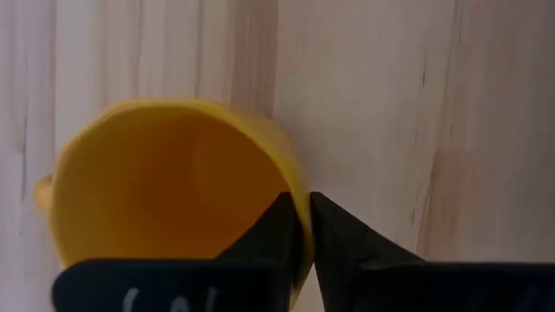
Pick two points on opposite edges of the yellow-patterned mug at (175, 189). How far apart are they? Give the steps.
Actual span ≈ 8.8 cm
Opposite edges: (55, 171), (308, 210)
Span in the image = sqrt((308 - 55)^2 + (210 - 171)^2) = 256 px
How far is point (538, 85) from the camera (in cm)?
18.3
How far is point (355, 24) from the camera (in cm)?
18.0
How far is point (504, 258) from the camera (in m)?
0.194
